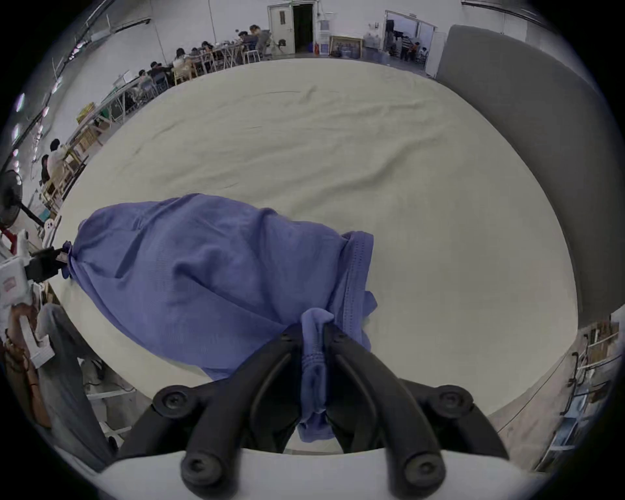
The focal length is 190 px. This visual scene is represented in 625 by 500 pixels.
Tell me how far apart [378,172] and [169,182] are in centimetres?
29.9

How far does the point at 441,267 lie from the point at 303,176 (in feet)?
0.59

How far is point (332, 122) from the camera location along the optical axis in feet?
0.87

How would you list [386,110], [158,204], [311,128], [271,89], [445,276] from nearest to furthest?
1. [445,276]
2. [158,204]
3. [311,128]
4. [386,110]
5. [271,89]

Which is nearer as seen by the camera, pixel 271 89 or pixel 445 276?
pixel 445 276

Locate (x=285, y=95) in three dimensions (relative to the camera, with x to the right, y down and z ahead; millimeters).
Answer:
(-64, -368, 336)

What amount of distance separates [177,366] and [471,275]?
0.36 metres

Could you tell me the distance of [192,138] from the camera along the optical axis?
0.27 m

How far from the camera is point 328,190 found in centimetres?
19.5

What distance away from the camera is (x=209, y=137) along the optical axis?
0.26 meters

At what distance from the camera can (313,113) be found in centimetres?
28.3

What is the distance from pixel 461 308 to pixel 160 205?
14.56 inches

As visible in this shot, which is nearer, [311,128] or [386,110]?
[311,128]

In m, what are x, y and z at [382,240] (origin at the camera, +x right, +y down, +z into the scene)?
(0.067, -0.009, 0.170)

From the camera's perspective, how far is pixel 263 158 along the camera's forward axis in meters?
0.22

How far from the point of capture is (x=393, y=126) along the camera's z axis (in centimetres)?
26.8

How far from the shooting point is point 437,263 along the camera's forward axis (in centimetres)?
16.0

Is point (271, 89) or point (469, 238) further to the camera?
point (271, 89)

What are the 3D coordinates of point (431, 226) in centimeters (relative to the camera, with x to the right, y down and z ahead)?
(13.2, -2.7, 17.7)

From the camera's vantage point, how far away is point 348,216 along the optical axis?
0.18 metres

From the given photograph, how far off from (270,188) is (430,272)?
0.19 metres

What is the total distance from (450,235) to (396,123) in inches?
9.69

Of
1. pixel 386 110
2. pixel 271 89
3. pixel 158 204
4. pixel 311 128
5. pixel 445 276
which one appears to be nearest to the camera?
pixel 445 276
